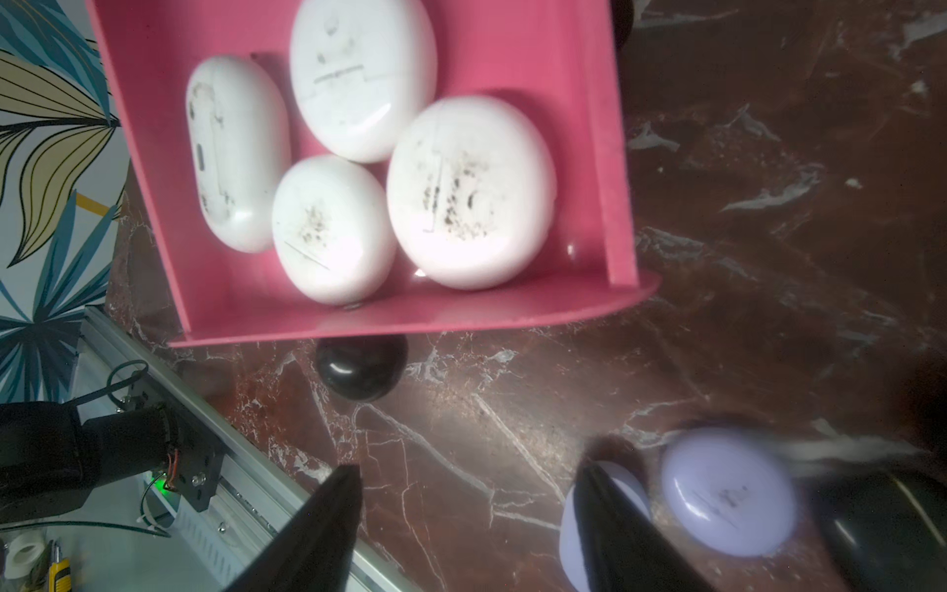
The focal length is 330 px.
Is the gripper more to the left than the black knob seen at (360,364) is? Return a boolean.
false

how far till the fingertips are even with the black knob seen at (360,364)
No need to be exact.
Around 2 cm forward.

